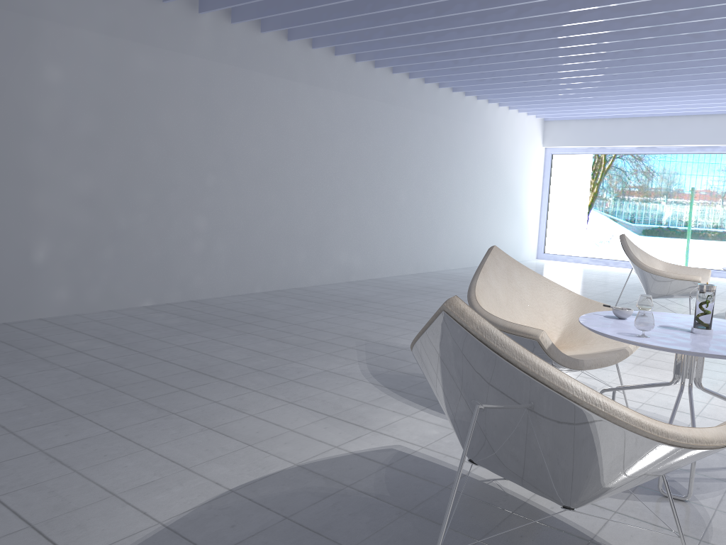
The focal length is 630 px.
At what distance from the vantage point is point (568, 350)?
3127 mm

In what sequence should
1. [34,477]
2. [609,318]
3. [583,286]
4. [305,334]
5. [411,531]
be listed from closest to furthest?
[411,531] < [34,477] < [609,318] < [305,334] < [583,286]

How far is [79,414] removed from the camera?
2.70 metres

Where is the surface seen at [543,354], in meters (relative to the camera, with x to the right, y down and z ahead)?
(0.77, 0.35, 2.69)

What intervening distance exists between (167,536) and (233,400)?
119cm

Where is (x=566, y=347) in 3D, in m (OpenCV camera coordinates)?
(1.04, 0.38, 3.20)

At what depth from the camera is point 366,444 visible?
2.52 m

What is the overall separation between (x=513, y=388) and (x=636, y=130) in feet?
32.5

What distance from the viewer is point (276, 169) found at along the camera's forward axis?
20.4 feet

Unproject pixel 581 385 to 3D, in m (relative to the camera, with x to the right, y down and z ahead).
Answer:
(0.49, 0.25, 1.42)

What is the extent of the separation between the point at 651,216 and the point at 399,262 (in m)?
6.21

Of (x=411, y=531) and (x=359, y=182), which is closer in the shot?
(x=411, y=531)

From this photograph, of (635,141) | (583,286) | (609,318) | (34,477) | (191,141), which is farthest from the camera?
(635,141)

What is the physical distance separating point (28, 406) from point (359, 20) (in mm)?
4232

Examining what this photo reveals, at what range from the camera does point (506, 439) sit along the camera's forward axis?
1.62 metres

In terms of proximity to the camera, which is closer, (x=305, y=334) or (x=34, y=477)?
(x=34, y=477)

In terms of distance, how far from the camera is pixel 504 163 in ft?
32.9

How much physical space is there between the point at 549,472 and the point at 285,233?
506 centimetres

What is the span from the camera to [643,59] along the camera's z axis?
21.0 ft

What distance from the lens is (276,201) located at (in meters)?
6.26

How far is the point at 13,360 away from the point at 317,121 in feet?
13.2

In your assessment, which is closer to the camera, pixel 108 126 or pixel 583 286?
pixel 108 126

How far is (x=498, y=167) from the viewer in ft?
32.4
